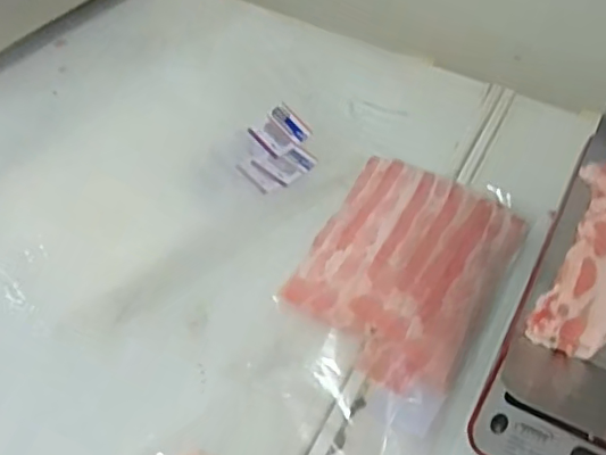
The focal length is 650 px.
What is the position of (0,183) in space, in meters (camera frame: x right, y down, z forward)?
(-0.303, -0.044, 0.650)

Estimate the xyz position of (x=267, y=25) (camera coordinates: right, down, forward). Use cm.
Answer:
(-4.2, -24.3, 77.8)

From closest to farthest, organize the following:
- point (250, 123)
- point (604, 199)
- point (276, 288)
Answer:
point (604, 199) < point (276, 288) < point (250, 123)

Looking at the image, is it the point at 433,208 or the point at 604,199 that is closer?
the point at 604,199

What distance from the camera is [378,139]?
0.682 m

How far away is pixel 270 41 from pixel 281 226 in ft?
0.867

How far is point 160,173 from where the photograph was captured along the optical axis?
66.1 cm

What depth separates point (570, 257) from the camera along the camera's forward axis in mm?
463

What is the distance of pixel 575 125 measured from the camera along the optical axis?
706 millimetres

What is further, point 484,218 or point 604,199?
point 484,218

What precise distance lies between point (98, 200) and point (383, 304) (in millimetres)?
304

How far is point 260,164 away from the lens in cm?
66.2

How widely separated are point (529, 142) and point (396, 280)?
0.257m

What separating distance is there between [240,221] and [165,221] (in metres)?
0.074

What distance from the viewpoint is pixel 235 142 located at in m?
0.675

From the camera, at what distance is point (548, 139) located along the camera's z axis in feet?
2.279

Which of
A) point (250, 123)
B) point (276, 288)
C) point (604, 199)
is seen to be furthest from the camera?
point (250, 123)

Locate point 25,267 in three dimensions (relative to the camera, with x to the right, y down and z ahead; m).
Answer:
(-0.258, 0.038, 0.603)

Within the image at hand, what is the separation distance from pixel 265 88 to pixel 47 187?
25.1cm

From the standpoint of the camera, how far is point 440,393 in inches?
20.17

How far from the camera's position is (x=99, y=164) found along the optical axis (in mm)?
668

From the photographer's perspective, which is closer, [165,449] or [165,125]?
[165,449]

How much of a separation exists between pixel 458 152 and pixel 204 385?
1.167ft
